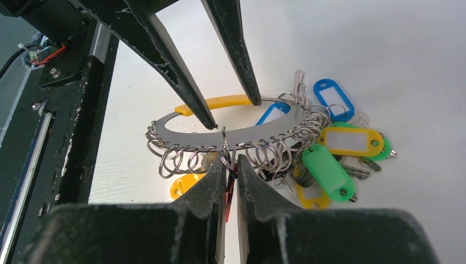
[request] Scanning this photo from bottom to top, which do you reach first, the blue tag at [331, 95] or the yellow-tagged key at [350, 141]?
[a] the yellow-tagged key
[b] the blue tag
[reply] [a] the yellow-tagged key
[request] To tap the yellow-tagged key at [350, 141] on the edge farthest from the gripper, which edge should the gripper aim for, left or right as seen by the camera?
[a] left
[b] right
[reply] [b] right
